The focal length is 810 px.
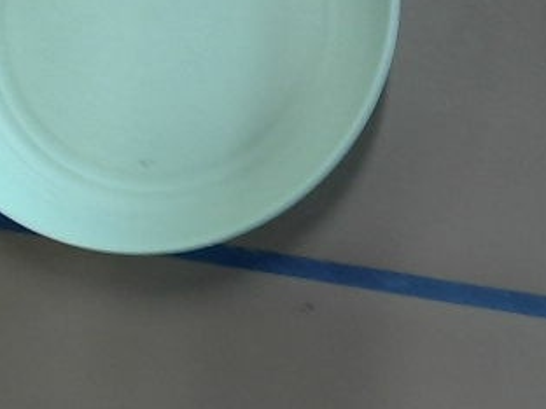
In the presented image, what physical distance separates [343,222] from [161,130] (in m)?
0.093

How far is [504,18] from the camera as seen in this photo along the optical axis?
36.0 centimetres

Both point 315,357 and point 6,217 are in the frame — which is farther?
point 6,217

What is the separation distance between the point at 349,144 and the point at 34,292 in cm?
15.9

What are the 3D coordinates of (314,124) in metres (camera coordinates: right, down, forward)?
(0.019, -0.035, 0.362)

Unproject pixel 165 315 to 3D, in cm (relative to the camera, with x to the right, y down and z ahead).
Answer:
(-4.9, 5.1, 36.8)

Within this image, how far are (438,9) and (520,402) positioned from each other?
7.04 inches

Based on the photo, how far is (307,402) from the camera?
35.5cm

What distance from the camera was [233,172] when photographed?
1.202 feet

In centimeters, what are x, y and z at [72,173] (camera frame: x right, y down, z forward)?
(-9.0, -1.3, 37.5)

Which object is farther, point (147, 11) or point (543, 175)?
point (147, 11)

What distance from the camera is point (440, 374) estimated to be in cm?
34.8

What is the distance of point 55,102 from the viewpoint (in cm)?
37.7

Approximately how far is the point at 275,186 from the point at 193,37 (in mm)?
79

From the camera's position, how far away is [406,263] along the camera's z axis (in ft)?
1.166

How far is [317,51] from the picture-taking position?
365 millimetres

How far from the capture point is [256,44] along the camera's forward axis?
36.5cm

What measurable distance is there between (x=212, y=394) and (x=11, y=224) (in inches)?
4.84

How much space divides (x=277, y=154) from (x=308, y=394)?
0.355ft

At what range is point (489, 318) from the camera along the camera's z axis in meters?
0.347

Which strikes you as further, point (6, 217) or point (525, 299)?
point (6, 217)
